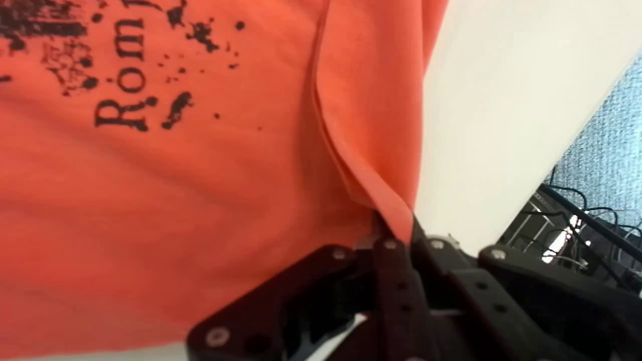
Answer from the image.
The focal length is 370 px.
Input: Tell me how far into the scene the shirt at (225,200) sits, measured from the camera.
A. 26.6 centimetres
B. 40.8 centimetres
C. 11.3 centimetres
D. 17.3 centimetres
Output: D
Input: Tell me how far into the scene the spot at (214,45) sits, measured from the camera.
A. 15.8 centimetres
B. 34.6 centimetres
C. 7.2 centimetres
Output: A
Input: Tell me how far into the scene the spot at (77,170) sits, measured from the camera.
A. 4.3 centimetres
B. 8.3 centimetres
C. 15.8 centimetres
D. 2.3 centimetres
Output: C
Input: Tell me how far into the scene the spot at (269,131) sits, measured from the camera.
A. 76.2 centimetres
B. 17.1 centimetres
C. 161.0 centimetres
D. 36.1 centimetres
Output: B
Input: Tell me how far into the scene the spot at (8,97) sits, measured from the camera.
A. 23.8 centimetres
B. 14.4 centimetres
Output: B
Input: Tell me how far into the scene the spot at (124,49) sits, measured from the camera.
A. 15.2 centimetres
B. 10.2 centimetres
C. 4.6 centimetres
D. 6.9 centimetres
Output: A
